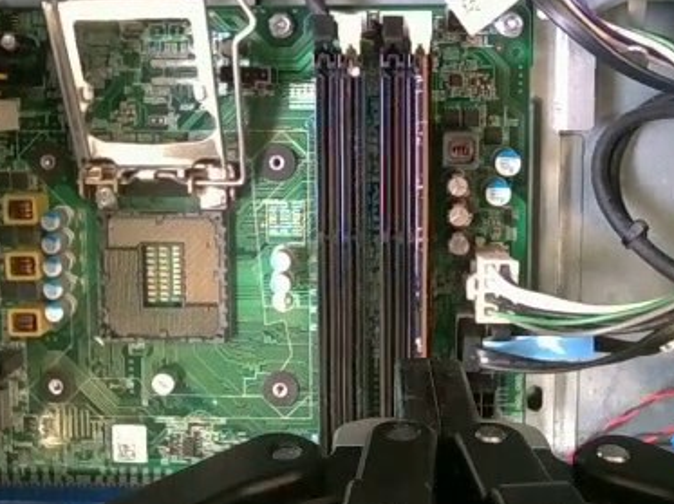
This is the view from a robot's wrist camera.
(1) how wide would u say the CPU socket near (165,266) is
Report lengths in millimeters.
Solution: about 39 millimeters
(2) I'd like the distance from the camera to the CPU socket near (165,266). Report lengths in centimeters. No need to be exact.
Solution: about 23 centimeters
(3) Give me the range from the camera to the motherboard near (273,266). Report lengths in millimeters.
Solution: about 231 millimeters
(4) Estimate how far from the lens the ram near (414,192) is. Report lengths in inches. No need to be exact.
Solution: about 9 inches
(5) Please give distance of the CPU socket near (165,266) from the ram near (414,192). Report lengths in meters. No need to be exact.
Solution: about 0.09 meters
